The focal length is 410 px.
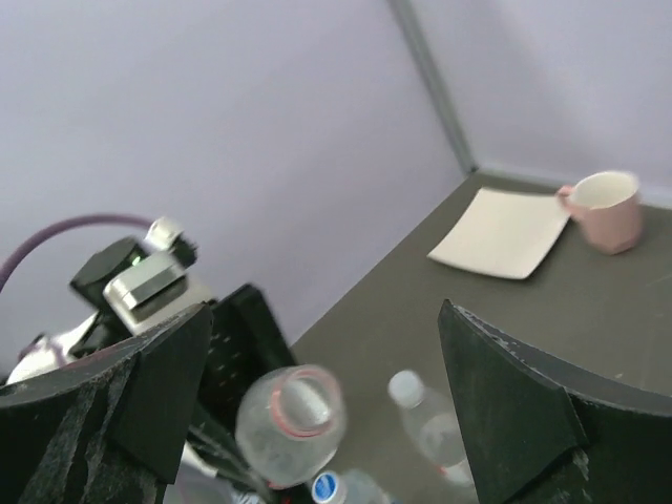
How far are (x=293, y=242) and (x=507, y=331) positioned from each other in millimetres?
453

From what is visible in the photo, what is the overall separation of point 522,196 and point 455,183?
245 millimetres

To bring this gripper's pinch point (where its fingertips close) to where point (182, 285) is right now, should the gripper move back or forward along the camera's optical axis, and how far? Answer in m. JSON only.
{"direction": "forward", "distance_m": 0.127}

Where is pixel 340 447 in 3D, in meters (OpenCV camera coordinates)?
(0.008, 0.308, 0.656)

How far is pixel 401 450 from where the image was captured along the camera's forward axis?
1.972 feet

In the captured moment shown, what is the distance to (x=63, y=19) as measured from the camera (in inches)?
23.28

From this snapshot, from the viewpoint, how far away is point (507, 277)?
71.9cm

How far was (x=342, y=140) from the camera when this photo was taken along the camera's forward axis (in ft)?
2.829

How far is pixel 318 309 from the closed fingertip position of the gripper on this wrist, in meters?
0.817

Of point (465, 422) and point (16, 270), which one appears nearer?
point (465, 422)

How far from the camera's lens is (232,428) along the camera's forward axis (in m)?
0.324

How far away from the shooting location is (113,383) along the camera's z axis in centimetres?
8.2

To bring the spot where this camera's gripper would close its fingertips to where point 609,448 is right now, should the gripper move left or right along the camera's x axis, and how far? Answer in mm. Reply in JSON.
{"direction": "right", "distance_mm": 44}

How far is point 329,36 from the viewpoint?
78.5cm

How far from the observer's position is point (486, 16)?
719mm

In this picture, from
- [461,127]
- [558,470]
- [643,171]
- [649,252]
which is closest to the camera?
[558,470]

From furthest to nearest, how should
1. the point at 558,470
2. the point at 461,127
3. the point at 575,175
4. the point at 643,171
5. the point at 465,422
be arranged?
the point at 461,127
the point at 575,175
the point at 643,171
the point at 465,422
the point at 558,470

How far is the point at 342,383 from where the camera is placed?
74.8 cm

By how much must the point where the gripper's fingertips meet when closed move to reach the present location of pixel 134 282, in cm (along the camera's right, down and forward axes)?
(-12.1, -0.3, 10.5)

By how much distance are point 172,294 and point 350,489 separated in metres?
0.282

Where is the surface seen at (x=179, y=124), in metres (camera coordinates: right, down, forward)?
(-0.270, -0.226, 0.704)

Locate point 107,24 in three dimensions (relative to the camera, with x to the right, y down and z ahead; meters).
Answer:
(-0.346, -0.350, 0.616)

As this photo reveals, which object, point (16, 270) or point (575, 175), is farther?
point (575, 175)

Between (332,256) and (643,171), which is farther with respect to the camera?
(332,256)

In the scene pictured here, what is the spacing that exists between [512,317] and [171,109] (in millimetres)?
662

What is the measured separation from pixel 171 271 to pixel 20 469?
217 mm

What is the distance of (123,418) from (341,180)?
829 millimetres
